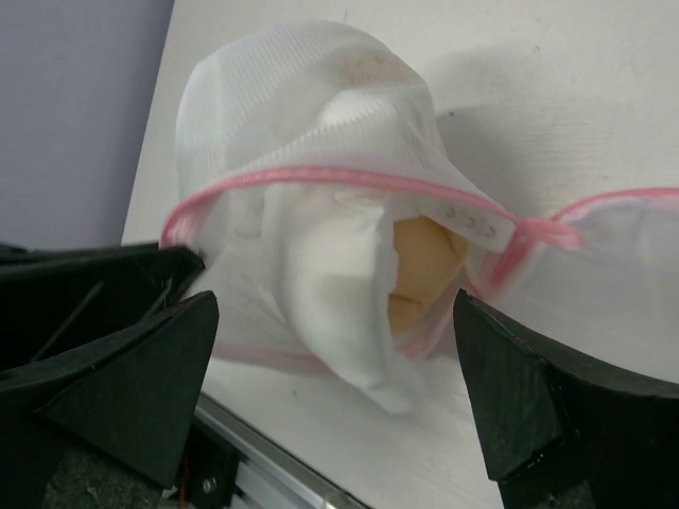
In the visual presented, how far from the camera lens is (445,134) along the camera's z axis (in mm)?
295

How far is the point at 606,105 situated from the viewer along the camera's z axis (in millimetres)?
233

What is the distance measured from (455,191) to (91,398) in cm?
13.8

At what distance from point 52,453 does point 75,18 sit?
693 millimetres

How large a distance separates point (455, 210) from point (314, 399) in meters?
0.205

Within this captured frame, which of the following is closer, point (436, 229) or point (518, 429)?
point (518, 429)

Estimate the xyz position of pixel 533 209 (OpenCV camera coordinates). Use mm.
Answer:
(111, -26, 249)

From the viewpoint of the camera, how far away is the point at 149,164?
60.3cm

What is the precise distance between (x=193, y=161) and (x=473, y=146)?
179 mm

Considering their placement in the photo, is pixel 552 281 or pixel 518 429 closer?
pixel 518 429

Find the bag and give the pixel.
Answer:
(308,127)

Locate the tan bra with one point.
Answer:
(422, 265)

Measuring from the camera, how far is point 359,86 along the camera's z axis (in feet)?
0.660

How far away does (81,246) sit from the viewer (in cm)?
60.6

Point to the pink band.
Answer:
(349, 178)

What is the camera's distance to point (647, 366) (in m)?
0.204

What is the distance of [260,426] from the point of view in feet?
1.215

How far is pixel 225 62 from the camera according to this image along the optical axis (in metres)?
0.206

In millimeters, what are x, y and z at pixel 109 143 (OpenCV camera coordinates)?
(-357, -163, 618)

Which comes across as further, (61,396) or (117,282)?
(117,282)
